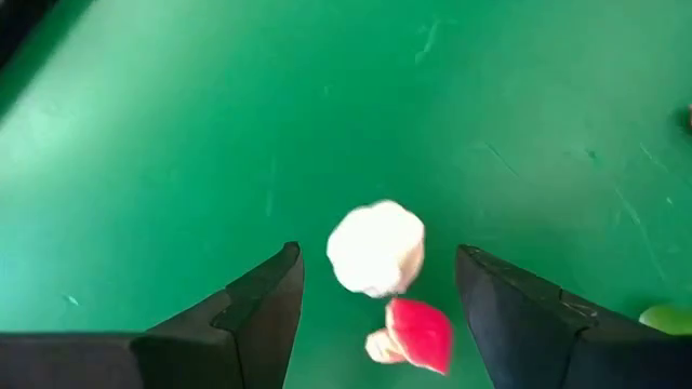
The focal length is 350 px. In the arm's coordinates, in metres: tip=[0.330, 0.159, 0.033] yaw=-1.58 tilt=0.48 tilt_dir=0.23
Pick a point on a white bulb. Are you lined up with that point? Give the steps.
White bulb: at (375, 247)
Going straight down, the gripper lands at: (384, 254)
Error right in the picture: about -0.003 m
Error up in the picture: about 0.002 m
Picture right, in the arm's axes = (cos(yaw), sin(yaw)) = (cos(-1.58), sin(-1.58)) = (-0.009, -1.000)
Picture up, in the arm's axes = (-sin(yaw), cos(yaw)) = (1.000, -0.009)
Move = error right * picture right + error up * picture up = -0.003 * (-0.009, -1.000) + 0.002 * (1.000, -0.009) = (0.002, 0.003) m
New position = tip + move = (0.330, 0.159) + (0.002, 0.003) = (0.332, 0.162) m
Length of the move = sqrt(0.002^2 + 0.003^2) = 0.004 m
Lined up (within 0.02 m)? 0.004 < 0.02, so yes
